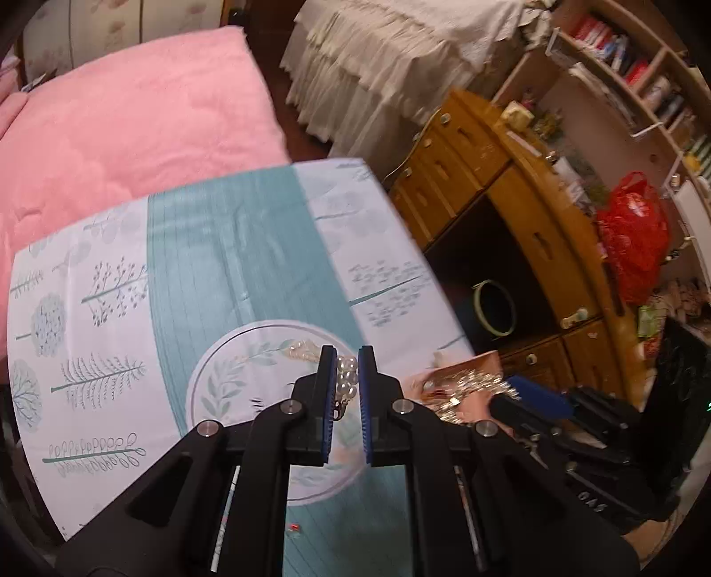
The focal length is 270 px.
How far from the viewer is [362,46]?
0.881 metres

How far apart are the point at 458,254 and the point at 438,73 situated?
2.605ft

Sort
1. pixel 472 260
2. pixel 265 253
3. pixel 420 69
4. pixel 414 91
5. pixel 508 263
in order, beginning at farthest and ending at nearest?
pixel 472 260 → pixel 508 263 → pixel 414 91 → pixel 420 69 → pixel 265 253

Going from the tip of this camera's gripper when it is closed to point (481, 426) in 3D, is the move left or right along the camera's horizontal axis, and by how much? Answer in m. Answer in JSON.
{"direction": "right", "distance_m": 0.039}

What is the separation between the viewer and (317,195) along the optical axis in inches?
15.22

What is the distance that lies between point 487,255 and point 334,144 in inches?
36.03

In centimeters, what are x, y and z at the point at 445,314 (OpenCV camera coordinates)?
(13.3, 5.0, 36.0)

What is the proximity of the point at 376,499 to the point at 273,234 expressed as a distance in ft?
1.119

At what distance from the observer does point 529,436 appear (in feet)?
0.363

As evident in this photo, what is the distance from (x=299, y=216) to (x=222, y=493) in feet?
1.126

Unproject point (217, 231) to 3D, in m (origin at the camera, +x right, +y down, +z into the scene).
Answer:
(-0.165, -0.061, 0.314)

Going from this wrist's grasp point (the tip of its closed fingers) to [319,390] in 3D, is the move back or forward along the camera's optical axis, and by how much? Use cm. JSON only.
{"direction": "back", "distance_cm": 4.4}

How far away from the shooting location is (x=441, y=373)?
28.7 centimetres

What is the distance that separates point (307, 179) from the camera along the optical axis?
39.5 centimetres

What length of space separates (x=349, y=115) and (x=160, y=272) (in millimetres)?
1132

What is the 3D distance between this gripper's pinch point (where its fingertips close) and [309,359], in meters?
0.164

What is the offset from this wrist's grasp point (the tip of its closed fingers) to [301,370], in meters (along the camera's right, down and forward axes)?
(-0.049, 0.061, 0.142)

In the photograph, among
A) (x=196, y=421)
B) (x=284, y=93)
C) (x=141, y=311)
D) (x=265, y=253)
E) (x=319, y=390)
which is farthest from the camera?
(x=284, y=93)

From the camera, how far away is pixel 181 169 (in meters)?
0.481

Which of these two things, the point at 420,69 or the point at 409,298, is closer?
the point at 409,298

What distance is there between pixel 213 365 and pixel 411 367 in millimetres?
224

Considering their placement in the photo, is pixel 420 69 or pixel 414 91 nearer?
pixel 420 69

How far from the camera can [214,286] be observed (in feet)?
0.930

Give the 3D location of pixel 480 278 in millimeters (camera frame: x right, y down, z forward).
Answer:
(645, -5, 1234)

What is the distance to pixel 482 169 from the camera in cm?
74.1

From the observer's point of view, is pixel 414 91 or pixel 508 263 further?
pixel 508 263

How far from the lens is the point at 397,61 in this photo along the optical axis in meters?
0.764
